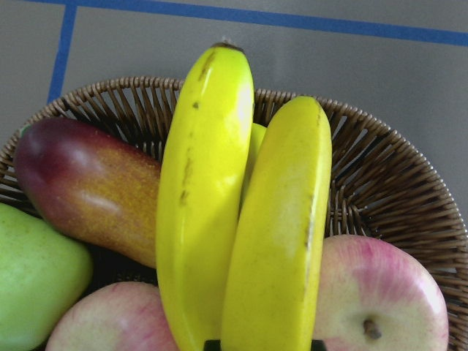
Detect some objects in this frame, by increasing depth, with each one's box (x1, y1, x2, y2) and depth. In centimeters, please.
- red and white apple: [313, 235, 449, 351], 15.8 cm
- red and white apple: [46, 282, 178, 351], 18.0 cm
- green fruit: [0, 203, 92, 351], 18.2 cm
- brown wicker basket: [0, 77, 468, 351], 22.0 cm

